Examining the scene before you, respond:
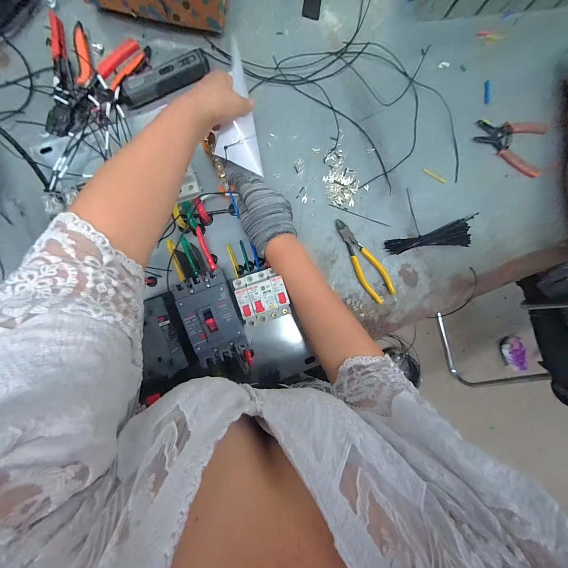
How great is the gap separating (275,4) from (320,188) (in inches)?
13.98

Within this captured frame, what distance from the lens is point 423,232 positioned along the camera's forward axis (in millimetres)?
470

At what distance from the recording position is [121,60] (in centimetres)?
41.3

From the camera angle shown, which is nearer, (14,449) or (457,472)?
(14,449)

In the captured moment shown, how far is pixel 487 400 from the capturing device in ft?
3.992

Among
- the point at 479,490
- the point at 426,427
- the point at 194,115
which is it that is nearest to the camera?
the point at 479,490

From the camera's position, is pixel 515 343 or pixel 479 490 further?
pixel 515 343

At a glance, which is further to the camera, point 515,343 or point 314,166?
point 515,343

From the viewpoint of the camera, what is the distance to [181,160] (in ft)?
0.924

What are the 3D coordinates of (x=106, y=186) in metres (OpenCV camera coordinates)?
(-0.156, -0.086, 0.222)

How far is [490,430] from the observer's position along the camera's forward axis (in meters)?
1.157

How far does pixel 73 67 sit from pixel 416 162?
621 mm

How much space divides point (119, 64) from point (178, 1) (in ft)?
0.448

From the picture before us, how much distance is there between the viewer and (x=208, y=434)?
0.546 ft

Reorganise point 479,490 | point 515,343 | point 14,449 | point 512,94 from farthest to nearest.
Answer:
1. point 515,343
2. point 512,94
3. point 479,490
4. point 14,449

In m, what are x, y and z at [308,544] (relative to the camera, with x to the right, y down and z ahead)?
(0.015, 0.156, 0.151)

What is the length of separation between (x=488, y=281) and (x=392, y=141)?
32.2cm

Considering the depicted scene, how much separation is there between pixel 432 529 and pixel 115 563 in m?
0.172

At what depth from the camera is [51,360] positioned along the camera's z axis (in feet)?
0.500

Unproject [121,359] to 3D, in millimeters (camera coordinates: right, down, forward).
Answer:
(-121, 56, 187)

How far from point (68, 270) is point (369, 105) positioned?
541 mm

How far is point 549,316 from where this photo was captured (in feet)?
2.446

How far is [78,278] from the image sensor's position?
0.192 metres
